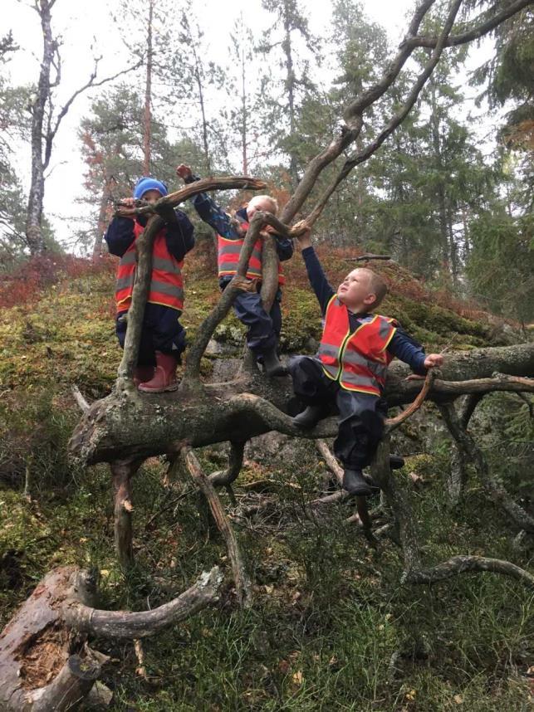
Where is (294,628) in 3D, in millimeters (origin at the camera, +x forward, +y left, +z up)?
(2686, -164, -1628)

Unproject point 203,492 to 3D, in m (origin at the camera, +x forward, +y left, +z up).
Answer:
(2.83, 0.40, -0.86)

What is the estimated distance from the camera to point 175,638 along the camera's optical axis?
243 cm

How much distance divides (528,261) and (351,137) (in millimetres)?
5636

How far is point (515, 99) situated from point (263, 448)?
11.2 meters

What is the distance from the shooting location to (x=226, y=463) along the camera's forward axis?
5172mm

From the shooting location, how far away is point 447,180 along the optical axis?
49.1ft

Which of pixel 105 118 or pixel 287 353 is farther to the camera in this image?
pixel 105 118

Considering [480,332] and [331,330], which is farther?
[480,332]

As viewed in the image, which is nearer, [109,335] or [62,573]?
[62,573]

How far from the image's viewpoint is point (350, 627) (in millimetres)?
2676

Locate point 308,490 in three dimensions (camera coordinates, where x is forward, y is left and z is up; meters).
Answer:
(4.54, -0.42, -1.35)

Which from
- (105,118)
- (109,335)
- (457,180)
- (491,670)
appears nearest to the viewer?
(491,670)

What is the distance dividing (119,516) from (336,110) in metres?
15.3

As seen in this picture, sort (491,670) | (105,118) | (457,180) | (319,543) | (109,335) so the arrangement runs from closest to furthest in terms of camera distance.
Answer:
(491,670)
(319,543)
(109,335)
(457,180)
(105,118)

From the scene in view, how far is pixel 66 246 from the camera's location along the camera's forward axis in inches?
821

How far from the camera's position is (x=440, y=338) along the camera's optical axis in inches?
304

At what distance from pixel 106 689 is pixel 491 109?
13851mm

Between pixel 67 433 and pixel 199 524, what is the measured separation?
1522mm

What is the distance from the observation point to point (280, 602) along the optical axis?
299 centimetres

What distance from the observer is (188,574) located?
3.02 metres

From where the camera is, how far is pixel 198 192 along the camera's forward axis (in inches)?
112

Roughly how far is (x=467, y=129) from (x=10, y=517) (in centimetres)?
1799
